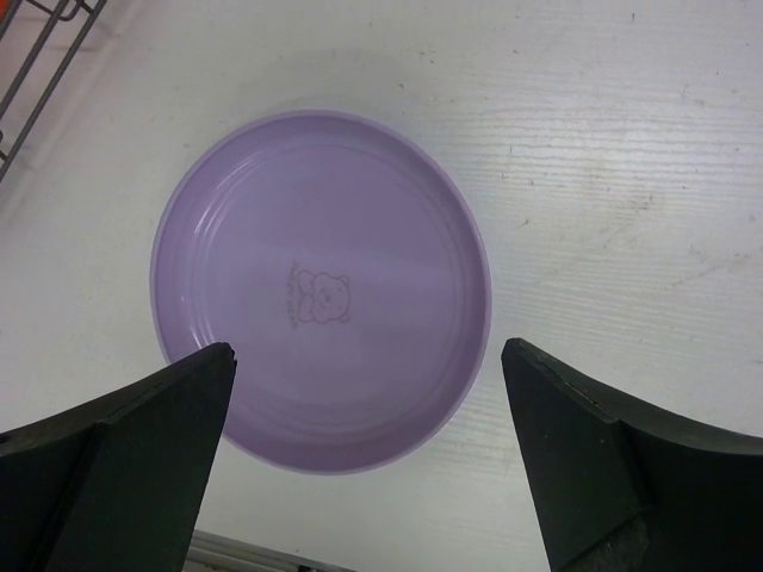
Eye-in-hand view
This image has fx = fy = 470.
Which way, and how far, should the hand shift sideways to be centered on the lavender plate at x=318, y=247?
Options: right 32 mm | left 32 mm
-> left 32 mm
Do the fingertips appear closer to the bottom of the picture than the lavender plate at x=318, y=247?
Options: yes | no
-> yes
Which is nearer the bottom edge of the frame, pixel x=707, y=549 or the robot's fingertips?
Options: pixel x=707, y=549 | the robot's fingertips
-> pixel x=707, y=549
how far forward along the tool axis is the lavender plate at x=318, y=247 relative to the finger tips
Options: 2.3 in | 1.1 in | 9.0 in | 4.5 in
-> 4.5 in
